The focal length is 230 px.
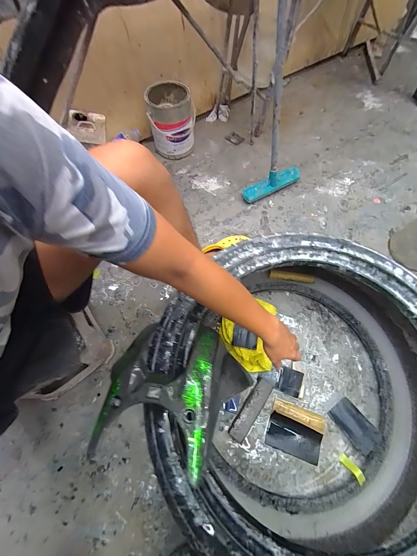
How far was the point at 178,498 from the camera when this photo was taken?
1.222 feet

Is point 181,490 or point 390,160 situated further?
point 390,160

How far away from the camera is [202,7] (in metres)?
0.697

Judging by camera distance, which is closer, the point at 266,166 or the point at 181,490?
the point at 181,490

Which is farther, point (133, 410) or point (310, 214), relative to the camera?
point (310, 214)

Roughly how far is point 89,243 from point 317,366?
692mm

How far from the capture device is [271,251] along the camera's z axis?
0.542 metres

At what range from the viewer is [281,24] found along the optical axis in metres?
0.574

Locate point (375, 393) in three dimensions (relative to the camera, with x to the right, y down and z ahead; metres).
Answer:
(0.468, 0.323, 0.657)

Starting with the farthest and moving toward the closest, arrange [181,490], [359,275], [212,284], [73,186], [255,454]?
[255,454]
[359,275]
[181,490]
[212,284]
[73,186]

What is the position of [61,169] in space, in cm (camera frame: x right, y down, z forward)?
(-10.7, -7.9, 16.9)

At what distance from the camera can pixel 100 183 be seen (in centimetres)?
19.8

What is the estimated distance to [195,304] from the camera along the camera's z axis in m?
0.489

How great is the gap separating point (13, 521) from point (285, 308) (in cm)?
86.1

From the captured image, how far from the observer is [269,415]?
0.637m

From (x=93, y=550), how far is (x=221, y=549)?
1.274 feet

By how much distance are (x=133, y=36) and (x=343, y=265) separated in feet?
3.062

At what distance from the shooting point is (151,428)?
0.406 metres

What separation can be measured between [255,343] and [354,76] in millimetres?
1510

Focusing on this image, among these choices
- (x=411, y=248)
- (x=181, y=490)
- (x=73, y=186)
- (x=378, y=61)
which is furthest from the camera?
(x=378, y=61)

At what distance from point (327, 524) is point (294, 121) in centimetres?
138.3

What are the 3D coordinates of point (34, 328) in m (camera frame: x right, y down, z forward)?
(-0.323, 0.094, 0.435)

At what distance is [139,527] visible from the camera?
0.542m
